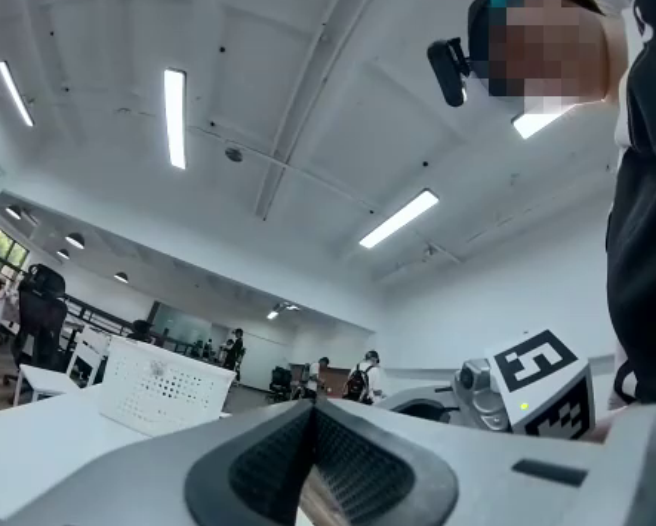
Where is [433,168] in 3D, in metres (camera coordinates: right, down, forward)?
(1.222, -1.127, 2.457)

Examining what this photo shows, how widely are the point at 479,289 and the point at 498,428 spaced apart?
10.843ft

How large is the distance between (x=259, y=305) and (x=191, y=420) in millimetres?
4820

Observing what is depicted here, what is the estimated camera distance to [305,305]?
3659 mm

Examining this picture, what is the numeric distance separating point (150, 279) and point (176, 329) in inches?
56.85

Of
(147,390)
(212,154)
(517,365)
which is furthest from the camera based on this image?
(212,154)

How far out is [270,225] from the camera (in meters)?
3.893

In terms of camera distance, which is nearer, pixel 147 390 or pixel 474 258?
pixel 147 390

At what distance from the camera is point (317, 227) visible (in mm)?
3888

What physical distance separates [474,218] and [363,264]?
2.130 metres

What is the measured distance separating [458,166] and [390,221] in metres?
1.028

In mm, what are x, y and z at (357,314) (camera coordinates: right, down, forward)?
(555, 952, 4034)

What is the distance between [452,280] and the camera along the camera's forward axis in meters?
3.217

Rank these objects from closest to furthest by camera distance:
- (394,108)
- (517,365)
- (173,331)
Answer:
(517,365) → (394,108) → (173,331)

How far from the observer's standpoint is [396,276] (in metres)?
4.165

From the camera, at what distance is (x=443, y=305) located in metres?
3.169

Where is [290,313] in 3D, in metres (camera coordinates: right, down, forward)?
(-0.886, 1.200, 5.183)

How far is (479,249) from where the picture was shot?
301.6cm

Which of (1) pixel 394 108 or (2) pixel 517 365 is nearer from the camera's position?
(2) pixel 517 365

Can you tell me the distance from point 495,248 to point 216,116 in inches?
161.27

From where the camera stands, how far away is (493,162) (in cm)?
211.7

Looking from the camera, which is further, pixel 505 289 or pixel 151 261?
pixel 151 261

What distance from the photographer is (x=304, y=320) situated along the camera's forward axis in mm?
5243
